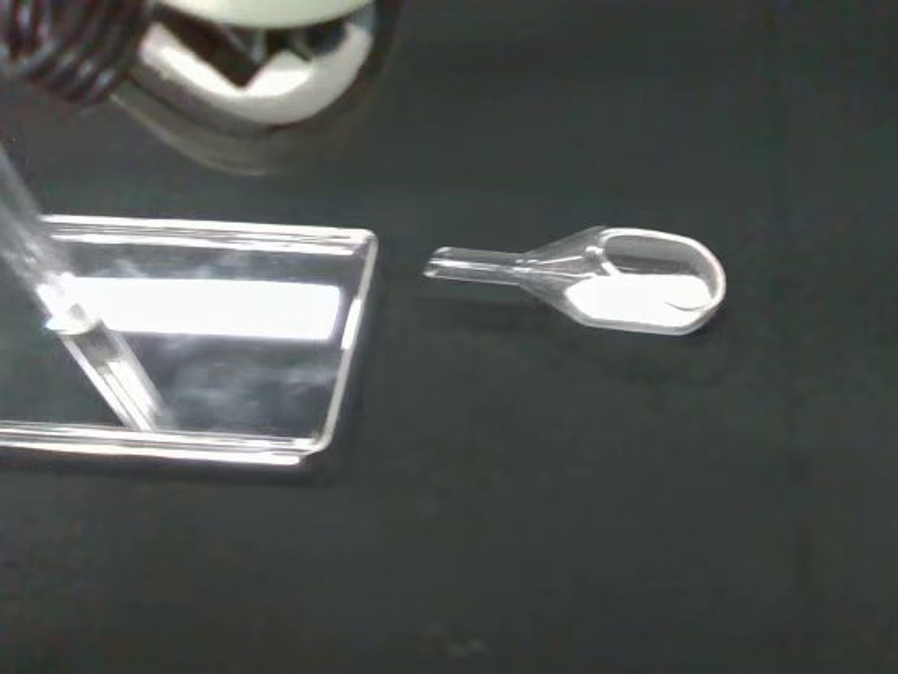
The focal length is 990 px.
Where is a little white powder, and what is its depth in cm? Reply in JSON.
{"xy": [626, 299], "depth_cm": 36.6}
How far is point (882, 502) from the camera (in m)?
0.32
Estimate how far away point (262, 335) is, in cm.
36.9
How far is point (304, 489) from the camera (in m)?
0.33
